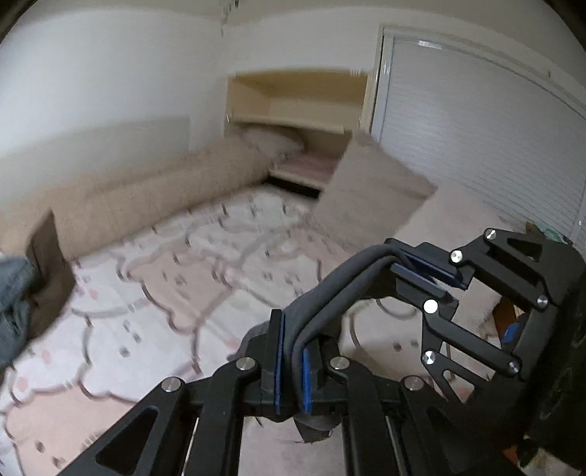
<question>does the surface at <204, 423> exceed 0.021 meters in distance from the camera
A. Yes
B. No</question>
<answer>A. Yes</answer>
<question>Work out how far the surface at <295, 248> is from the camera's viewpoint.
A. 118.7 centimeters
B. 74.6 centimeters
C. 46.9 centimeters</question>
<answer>B. 74.6 centimeters</answer>
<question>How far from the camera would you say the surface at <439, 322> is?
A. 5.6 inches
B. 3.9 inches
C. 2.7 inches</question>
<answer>B. 3.9 inches</answer>
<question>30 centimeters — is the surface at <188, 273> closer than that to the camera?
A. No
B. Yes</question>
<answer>A. No</answer>
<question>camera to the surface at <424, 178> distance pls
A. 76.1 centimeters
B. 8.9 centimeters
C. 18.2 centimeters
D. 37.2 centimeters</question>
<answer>A. 76.1 centimeters</answer>
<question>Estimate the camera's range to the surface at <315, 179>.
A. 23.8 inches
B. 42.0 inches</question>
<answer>B. 42.0 inches</answer>
